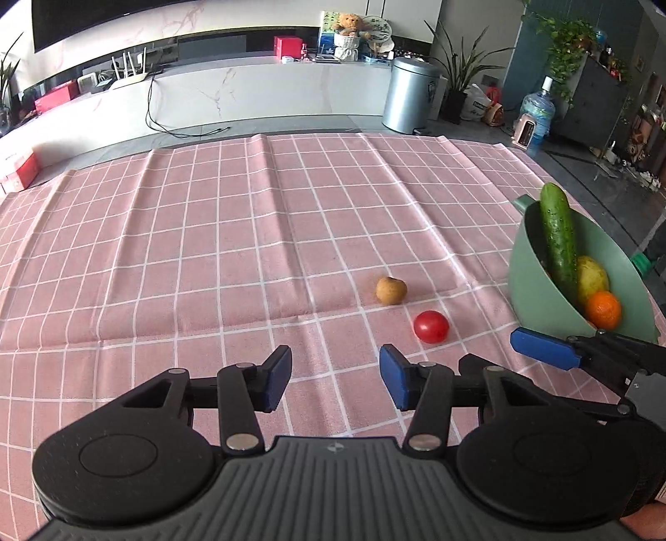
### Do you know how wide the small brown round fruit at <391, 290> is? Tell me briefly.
I'd estimate 26mm.

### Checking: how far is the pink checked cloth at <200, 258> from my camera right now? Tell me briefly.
281mm.

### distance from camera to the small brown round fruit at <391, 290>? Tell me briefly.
Roughly 256mm.

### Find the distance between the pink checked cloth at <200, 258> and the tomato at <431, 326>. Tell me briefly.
I'd say 219mm.

